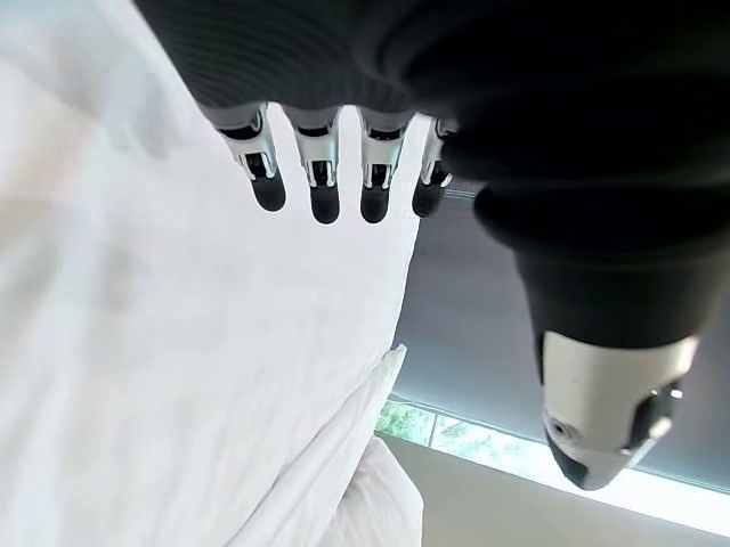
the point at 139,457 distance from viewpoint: 9.1 inches
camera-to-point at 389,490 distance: 39.8 inches
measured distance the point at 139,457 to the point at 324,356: 13.3 inches
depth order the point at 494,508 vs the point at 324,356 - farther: the point at 494,508
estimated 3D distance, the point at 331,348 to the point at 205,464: 11.6 inches
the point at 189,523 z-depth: 11.9 inches
